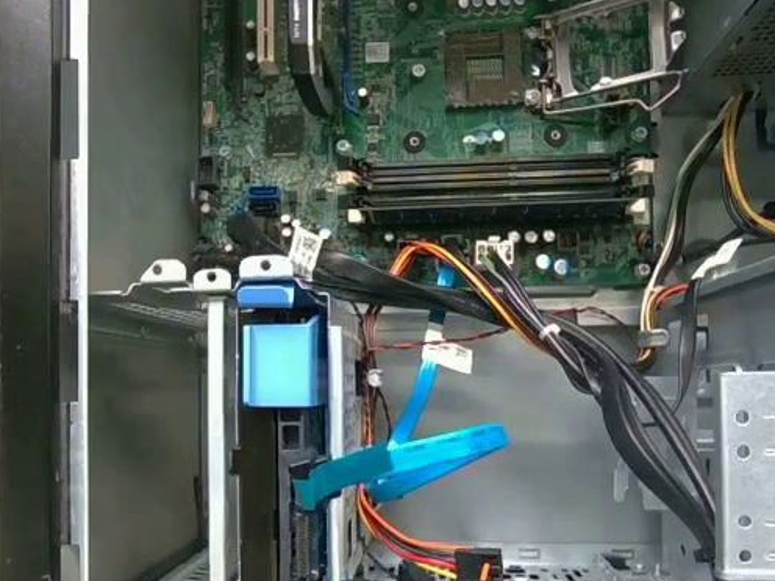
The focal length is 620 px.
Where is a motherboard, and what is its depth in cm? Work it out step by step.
Pixel: (375, 117)
Opposite edges: (202, 138), (650, 138)
Apparent size = 650 - 202 = 448 px
Real size ≈ 24.2 cm
Distance from the camera = focal length · real size / apparent size = 620 · 24.2 / 448 = 33.5 cm
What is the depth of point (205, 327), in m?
0.34
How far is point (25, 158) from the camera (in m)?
0.19
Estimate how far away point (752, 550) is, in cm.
17.7
